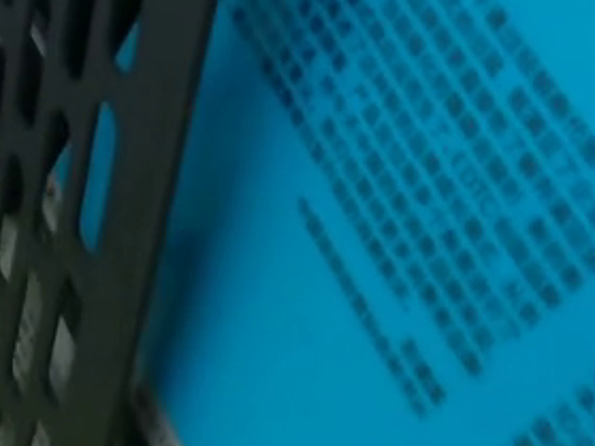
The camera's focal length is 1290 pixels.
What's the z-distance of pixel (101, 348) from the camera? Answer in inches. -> 8.6in
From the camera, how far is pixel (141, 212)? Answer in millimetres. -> 198mm
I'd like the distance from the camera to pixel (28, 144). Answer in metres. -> 0.230m
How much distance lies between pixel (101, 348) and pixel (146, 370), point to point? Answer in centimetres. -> 0.9cm
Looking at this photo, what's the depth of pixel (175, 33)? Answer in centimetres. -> 18.2cm
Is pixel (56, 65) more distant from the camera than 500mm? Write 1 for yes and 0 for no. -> 0
